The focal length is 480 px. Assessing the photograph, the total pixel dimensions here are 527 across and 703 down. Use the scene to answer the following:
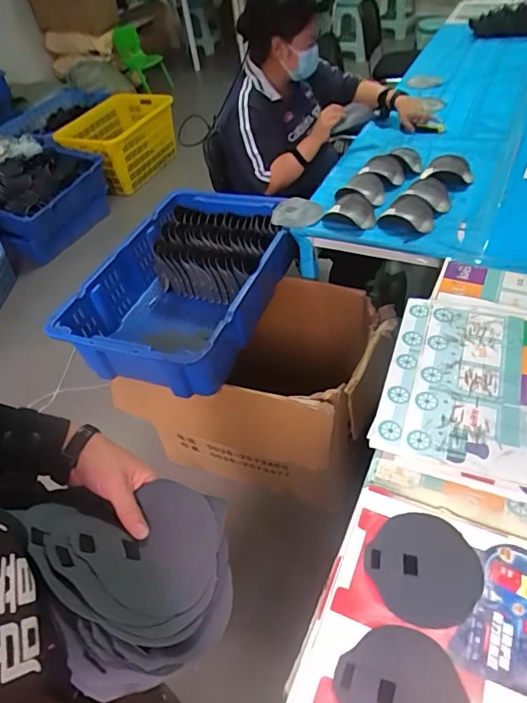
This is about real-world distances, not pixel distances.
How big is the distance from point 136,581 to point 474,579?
464 millimetres

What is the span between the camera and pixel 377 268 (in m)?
2.238

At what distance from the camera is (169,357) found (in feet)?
3.411

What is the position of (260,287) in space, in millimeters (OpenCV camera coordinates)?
(-8, -180, 1355)

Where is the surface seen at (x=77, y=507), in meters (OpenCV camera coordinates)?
(-0.203, 0.170, 0.528)

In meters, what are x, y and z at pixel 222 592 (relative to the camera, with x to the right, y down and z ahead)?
(-0.039, 0.229, 0.461)

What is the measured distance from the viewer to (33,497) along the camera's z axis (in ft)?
1.715

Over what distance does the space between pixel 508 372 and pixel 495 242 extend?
0.463 m

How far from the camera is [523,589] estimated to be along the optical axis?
642mm

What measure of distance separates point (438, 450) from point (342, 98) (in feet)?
5.663

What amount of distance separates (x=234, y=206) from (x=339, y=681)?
50.85 inches

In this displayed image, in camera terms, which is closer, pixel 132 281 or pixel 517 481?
pixel 517 481

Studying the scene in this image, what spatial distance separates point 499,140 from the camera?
169.3cm

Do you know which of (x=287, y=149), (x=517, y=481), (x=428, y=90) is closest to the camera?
(x=517, y=481)

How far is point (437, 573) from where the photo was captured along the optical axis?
0.666m

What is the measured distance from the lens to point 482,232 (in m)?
1.255

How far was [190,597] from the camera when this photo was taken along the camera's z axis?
17.89 inches

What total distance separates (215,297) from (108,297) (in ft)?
0.994

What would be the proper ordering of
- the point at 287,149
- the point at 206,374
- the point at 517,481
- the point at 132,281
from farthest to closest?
the point at 287,149 > the point at 132,281 > the point at 206,374 > the point at 517,481

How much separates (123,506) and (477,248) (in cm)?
108.1

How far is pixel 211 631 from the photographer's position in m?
0.437

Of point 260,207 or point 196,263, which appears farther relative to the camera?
point 260,207

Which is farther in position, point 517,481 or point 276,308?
point 276,308
